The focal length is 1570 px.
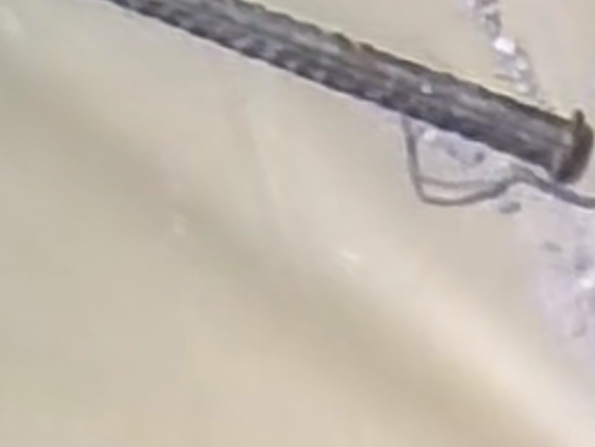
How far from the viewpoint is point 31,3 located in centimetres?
54.0

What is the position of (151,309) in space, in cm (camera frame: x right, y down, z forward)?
(-4.5, 2.6, 48.2)

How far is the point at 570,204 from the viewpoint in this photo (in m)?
0.50

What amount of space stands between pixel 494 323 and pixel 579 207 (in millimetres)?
50

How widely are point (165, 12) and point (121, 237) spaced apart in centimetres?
8.7

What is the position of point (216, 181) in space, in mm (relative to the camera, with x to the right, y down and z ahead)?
(-26, -13, 508)

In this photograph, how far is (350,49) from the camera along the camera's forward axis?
0.51 meters

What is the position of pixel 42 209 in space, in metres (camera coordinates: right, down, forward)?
(-0.081, -0.004, 0.499)

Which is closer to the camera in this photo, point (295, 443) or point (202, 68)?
point (295, 443)

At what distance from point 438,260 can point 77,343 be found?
0.12 metres

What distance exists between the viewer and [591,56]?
0.53 m

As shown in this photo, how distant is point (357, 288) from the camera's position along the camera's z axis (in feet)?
1.60

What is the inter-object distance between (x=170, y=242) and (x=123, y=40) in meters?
0.08

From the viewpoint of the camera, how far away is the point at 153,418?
461 millimetres

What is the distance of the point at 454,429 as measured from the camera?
46.4 cm

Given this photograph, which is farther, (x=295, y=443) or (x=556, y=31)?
(x=556, y=31)

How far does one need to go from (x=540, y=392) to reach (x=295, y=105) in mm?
127

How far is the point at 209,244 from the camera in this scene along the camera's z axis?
1.628ft

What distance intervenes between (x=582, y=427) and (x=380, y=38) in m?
0.15

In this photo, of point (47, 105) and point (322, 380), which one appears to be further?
point (47, 105)

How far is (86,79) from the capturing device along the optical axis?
52.6cm
